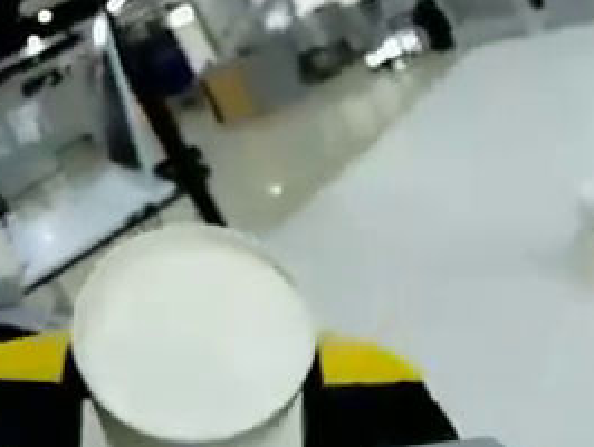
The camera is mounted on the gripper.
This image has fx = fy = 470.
Q: Tell me how far into the scene point (25, 157) sits, measured from the camera. Roughly is fine. Tell me briefly.
A: Measured from the camera, point (25, 157) is 482 centimetres away.
Q: I'm wondering how far point (521, 10) is from point (470, 106). Roughly is fine. Tell me briefly.
A: Between point (470, 106) and point (521, 10), the distance is 125 centimetres.
Q: distance from camera to point (394, 21)? Roughly is fine. Tell me briefly.
A: The picture puts point (394, 21) at a depth of 474 centimetres.
Q: Is point (470, 106) nearer the camera than point (548, 128) is? (yes/no)
A: no
Q: Find the distance between point (391, 307) and the camera. Roughly is fine. Tell me briefly.
A: Point (391, 307) sits 46 centimetres from the camera.
Q: what's the real distance point (391, 307) to point (394, 21)
Roughly is fine. Tell me briefly.
A: Point (391, 307) and point (394, 21) are 491 centimetres apart.
